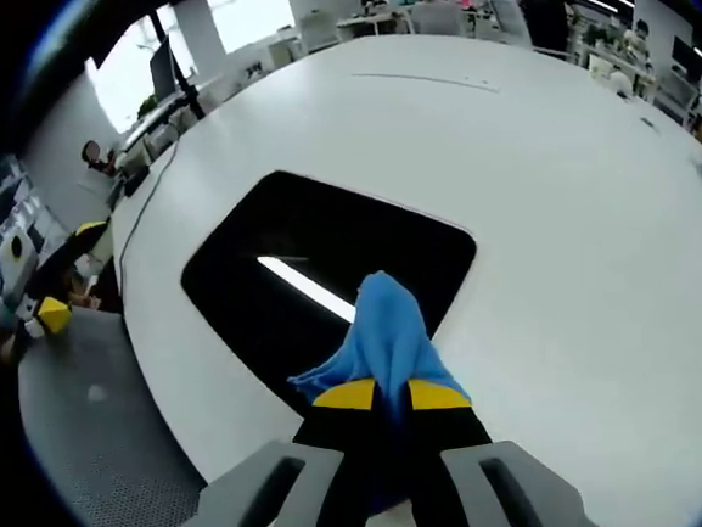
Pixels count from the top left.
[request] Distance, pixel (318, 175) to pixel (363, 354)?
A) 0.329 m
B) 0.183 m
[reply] B) 0.183 m
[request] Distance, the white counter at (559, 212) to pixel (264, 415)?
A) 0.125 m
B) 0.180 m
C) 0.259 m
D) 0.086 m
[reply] C) 0.259 m
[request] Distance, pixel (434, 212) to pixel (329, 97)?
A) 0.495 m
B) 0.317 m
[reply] B) 0.317 m
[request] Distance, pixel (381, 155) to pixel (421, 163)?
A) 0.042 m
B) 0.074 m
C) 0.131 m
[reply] A) 0.042 m
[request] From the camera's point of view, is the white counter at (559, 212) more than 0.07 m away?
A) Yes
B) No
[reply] A) Yes
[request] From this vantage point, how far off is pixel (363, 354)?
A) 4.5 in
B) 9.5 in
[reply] A) 4.5 in
